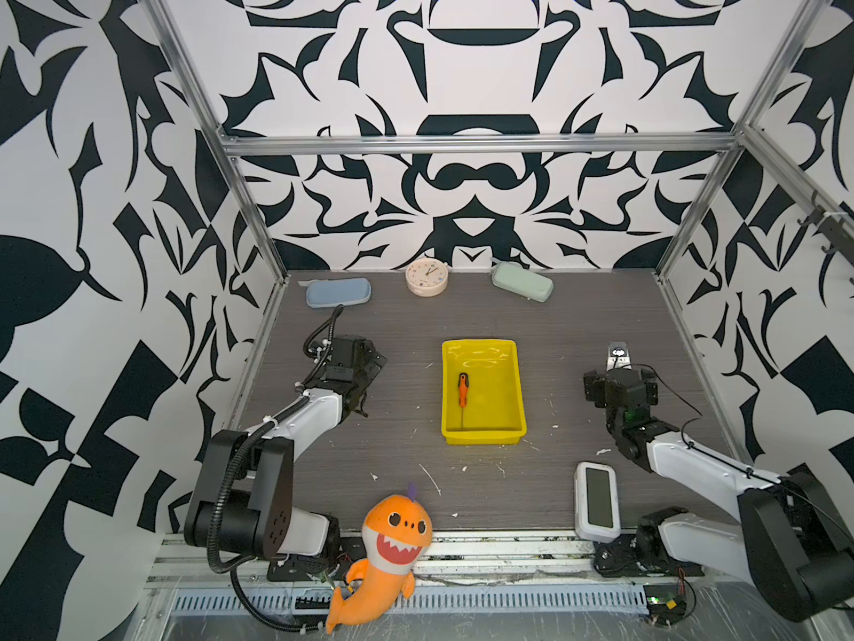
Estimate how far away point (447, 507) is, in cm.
81.9
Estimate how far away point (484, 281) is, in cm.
121.1
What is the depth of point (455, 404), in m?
0.96
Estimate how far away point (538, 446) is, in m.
0.89
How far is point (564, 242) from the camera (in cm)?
120.8
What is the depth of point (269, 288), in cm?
125.1
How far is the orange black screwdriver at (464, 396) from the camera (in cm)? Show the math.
Opposite edges: (464, 372), (464, 420)
Physical size ~ 11.1 cm
Apparent size = 420 - 372 = 48 px
Focal length ~ 400 px
Depth = focal length * physical size / apparent size = 400 * 11.1 / 48 = 92.5 cm
